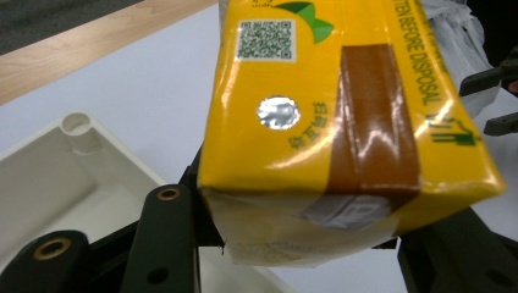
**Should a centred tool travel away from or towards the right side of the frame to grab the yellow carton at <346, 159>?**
towards

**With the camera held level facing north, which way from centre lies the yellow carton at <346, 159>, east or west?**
east

